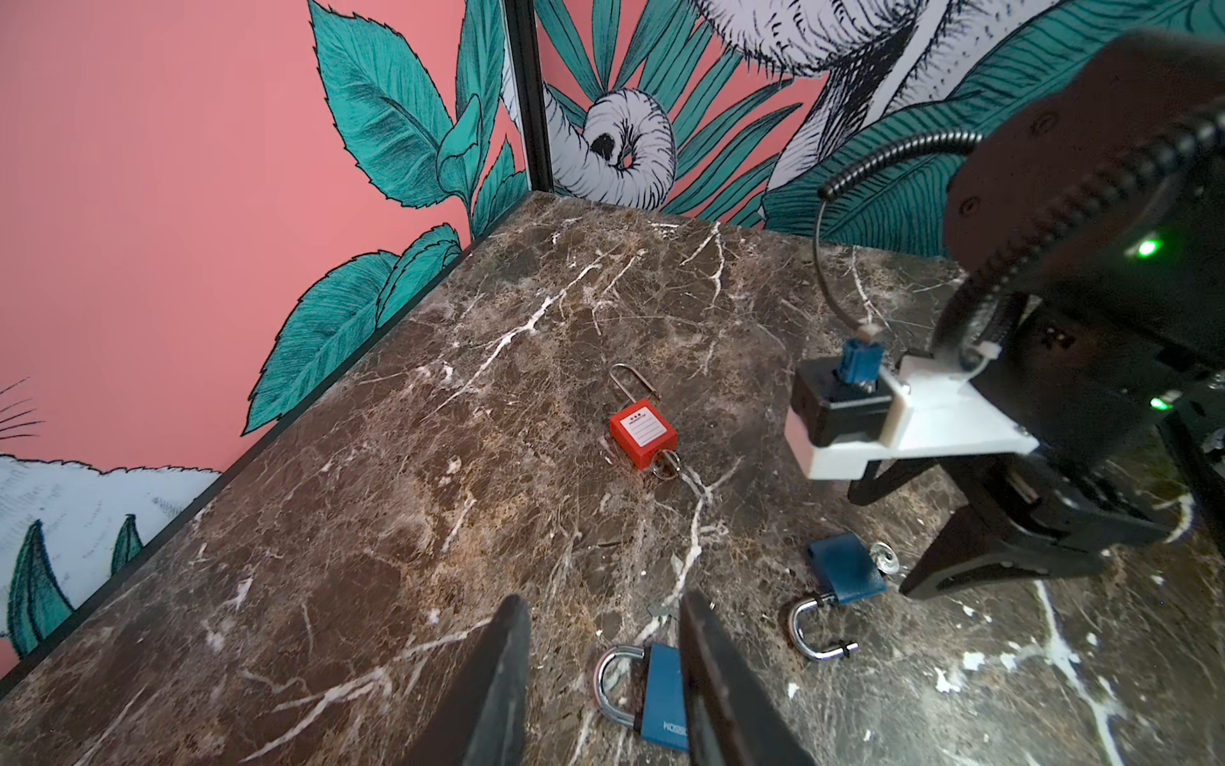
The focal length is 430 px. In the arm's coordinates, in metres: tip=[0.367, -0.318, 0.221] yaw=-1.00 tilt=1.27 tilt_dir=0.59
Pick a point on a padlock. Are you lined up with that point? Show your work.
Padlock: pixel (644, 435)
Where the gripper would land if lowered vertically: (621, 753)
Gap right in the picture ≈ 0.028 m
Gap up in the picture ≈ 0.185 m
Picture right, in the arm's axes = (cos(yaw), sin(yaw)) = (cos(-1.00), sin(-1.00)) = (0.540, -0.841)
Picture up, in the arm's axes = (-sin(yaw), cos(yaw)) = (0.841, 0.540)
Move = gap right * picture right + gap up * picture up = 0.028 * (0.540, -0.841) + 0.185 * (0.841, 0.540) = (0.171, 0.076) m
Goal = tip + move = (0.367, -0.318) + (0.171, 0.076) = (0.538, -0.242) m
Length of the move = sqrt(0.171^2 + 0.076^2) = 0.187 m
Lined up (within 0.02 m)? 0.187 >= 0.02, so no
